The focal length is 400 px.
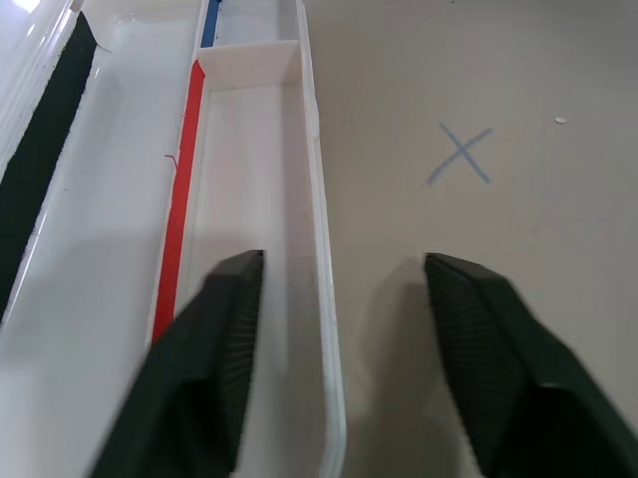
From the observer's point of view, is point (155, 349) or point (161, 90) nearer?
point (155, 349)

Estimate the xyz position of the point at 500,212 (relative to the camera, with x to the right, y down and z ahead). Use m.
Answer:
(0.053, -0.008, 0.115)

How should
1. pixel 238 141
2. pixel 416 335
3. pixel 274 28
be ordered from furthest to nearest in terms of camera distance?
pixel 274 28 > pixel 238 141 > pixel 416 335

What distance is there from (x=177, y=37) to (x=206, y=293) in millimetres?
132

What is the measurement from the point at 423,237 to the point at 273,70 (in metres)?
0.080

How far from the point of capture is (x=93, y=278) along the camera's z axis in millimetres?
108

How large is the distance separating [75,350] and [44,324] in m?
0.012

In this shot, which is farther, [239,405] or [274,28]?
[274,28]

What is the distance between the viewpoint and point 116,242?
0.114 m

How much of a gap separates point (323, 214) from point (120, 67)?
11.4cm

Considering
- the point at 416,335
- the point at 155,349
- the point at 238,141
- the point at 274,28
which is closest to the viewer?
the point at 155,349

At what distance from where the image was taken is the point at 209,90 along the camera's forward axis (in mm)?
144

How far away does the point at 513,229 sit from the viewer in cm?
11.2

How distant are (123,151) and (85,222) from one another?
2.9 centimetres

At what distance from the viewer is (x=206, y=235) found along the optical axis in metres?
0.115

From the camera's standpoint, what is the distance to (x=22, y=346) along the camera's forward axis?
3.91 inches

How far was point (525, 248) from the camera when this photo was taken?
0.355 ft

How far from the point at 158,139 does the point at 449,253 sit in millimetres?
102

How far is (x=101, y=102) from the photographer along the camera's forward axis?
0.471 feet

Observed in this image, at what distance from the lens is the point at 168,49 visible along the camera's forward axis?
0.159 m

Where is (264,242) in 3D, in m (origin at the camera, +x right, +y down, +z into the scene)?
(-0.015, 0.001, 0.112)

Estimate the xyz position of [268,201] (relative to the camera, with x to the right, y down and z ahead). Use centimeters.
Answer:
(-1.5, -1.2, 12.0)

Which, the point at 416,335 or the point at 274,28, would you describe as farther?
the point at 274,28
